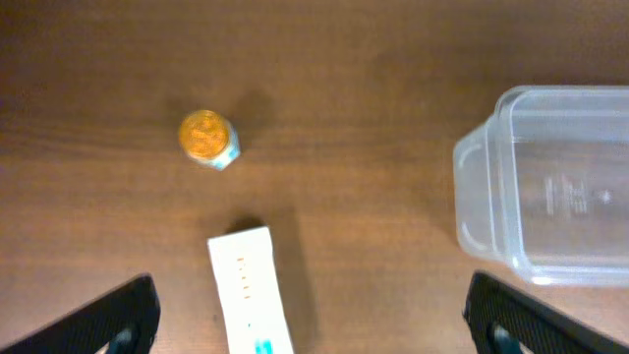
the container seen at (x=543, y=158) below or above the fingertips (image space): Above
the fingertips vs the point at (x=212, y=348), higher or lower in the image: Higher
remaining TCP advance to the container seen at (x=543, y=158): 8.7in
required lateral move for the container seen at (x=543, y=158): Right
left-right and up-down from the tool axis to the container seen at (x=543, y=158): 8.9in right, 1.9in down
